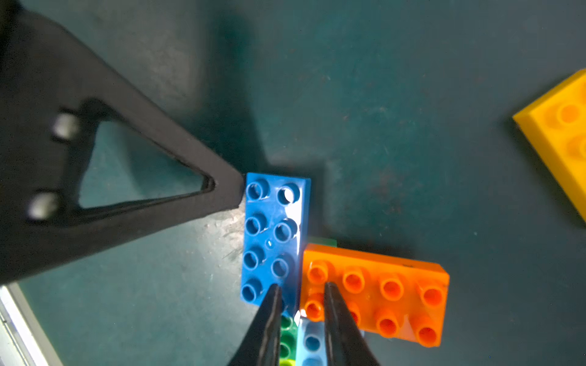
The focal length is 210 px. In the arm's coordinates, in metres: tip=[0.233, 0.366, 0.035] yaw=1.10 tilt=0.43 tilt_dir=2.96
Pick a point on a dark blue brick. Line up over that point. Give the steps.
Dark blue brick: at (273, 234)
Where the gripper would land: (295, 296)
Gap right in the picture: about -0.010 m
Gap up in the picture: about 0.027 m
Picture right, in the arm's axes = (cos(yaw), sin(yaw)) = (cos(1.10), sin(1.10)) = (0.454, 0.891)
Picture up, in the arm's axes = (-sin(yaw), cos(yaw)) = (-0.891, 0.454)
Move = gap right * picture right + gap up * picture up = -0.010 * (0.454, 0.891) + 0.027 * (-0.891, 0.454) = (-0.029, 0.003) m
New position = tip + move = (0.233, 0.366) + (-0.029, 0.003) = (0.204, 0.369) m
Distance to move = sqrt((-0.029)^2 + 0.003^2) = 0.029 m
Lined up to begin with (within 0.02 m)? 0.029 >= 0.02, so no
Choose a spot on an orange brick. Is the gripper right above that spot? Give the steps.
Orange brick: at (380, 300)
Where the gripper would land: (295, 296)
Gap right in the picture: about 0.038 m
Gap up in the picture: about 0.001 m
Picture right, in the arm's axes = (cos(yaw), sin(yaw)) = (cos(1.10), sin(1.10)) = (0.454, 0.891)
Picture up, in the arm's axes = (-sin(yaw), cos(yaw)) = (-0.891, 0.454)
Move = gap right * picture right + gap up * picture up = 0.038 * (0.454, 0.891) + 0.001 * (-0.891, 0.454) = (0.016, 0.034) m
New position = tip + move = (0.233, 0.366) + (0.016, 0.034) = (0.249, 0.400) m
Distance to move = sqrt(0.016^2 + 0.034^2) = 0.038 m
Lined up (within 0.02 m)? 0.038 >= 0.02, so no
